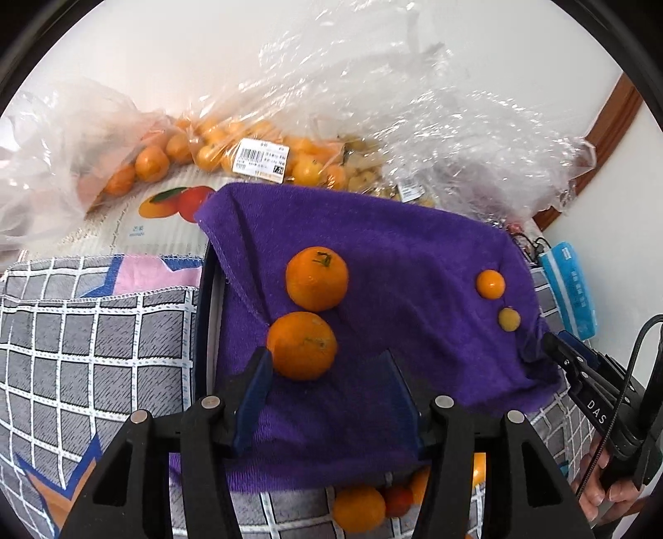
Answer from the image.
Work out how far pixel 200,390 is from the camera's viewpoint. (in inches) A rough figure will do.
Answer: 4 in
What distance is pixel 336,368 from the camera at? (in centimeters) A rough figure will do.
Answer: 17 cm
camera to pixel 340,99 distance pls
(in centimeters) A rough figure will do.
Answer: 21 cm
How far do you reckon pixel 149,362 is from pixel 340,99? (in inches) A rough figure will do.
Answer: 11 in
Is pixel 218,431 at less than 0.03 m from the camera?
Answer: no
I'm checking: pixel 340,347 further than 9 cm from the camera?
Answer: yes
